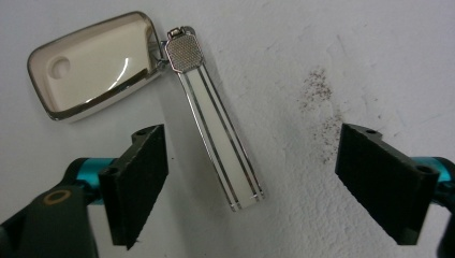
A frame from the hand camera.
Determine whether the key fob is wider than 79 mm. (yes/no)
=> no
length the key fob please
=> about 70 mm
